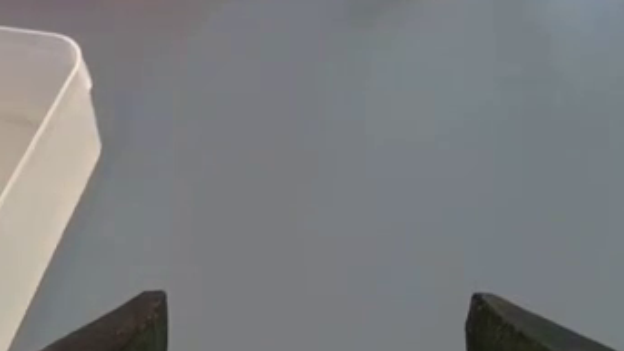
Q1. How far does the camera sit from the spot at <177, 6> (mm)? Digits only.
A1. 402

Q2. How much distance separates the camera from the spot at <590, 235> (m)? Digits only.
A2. 0.305

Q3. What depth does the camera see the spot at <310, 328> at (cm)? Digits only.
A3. 27.3

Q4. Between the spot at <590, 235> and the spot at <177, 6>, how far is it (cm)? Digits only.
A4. 28.9

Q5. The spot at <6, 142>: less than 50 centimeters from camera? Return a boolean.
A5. True

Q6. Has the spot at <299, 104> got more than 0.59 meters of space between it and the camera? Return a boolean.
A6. False

